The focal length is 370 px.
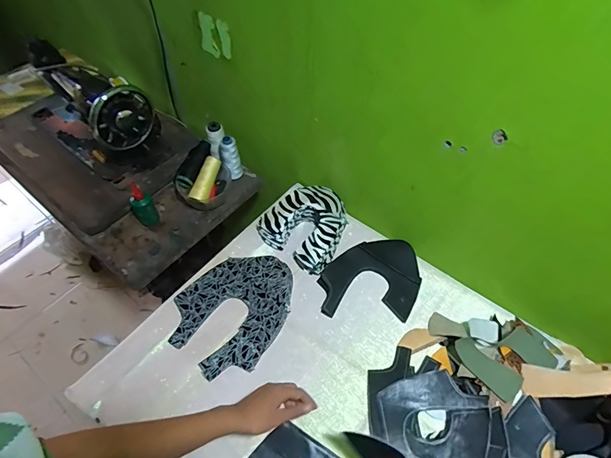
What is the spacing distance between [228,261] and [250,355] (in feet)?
0.603

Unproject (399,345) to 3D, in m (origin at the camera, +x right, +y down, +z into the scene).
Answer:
(0.171, 0.212, 0.679)

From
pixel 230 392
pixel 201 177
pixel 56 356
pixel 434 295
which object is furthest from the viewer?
pixel 56 356

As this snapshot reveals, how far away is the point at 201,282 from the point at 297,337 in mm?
212

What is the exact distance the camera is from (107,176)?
2.941 feet

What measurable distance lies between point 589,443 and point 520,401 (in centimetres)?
9.8

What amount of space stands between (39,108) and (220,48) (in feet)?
1.949

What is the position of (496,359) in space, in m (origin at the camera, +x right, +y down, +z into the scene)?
(0.324, 0.222, 0.633)

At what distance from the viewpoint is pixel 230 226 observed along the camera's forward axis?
1164mm

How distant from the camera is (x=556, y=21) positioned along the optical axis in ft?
1.253

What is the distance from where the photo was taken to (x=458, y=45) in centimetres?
47.7

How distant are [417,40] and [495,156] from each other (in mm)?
196

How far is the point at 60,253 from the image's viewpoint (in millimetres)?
1518

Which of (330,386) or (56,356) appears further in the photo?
(56,356)

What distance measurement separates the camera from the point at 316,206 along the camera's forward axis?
0.783 metres

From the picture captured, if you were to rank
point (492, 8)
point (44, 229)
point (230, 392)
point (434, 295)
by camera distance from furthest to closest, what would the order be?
point (44, 229) → point (434, 295) → point (230, 392) → point (492, 8)

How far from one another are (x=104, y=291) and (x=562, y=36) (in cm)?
165.7

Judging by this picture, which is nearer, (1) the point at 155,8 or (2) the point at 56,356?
(1) the point at 155,8

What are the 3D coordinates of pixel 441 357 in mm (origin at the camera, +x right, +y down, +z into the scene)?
(243, 229, 666)

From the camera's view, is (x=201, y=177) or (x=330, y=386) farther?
(x=201, y=177)

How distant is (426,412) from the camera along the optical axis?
625 millimetres

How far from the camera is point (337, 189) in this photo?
2.641ft

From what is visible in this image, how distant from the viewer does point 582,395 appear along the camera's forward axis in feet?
1.813
